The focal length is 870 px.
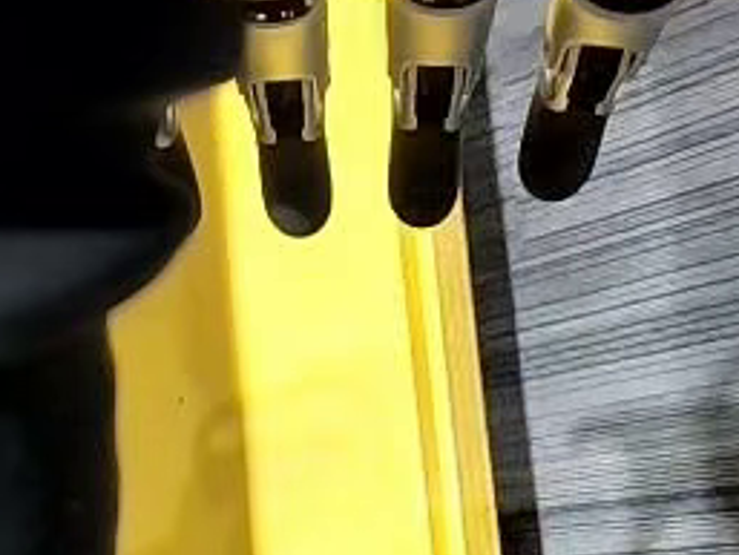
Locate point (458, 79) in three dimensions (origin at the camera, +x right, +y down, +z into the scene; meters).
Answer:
(0.015, -0.034, 0.152)

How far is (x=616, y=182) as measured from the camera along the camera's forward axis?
24.98 inches

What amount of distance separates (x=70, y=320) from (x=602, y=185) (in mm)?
613

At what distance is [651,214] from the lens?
2.020 feet

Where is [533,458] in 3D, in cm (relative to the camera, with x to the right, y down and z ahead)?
(12.2, 13.5, 63.1)

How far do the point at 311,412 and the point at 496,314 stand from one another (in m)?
0.200

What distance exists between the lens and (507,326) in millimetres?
663

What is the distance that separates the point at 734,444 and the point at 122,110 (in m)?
0.573

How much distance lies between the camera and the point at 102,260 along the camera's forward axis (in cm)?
6.3

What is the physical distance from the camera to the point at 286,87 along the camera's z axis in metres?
0.143

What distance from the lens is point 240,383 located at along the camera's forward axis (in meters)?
0.559

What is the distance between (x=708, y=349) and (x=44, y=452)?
56.9 cm

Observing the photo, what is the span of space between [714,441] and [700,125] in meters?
0.218

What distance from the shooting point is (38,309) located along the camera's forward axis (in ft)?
0.201

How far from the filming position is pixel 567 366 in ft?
2.059

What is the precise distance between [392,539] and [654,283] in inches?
10.32

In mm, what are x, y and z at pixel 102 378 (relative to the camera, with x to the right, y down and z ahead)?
(-23, 9, 73)

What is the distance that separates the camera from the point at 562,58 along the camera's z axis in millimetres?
139
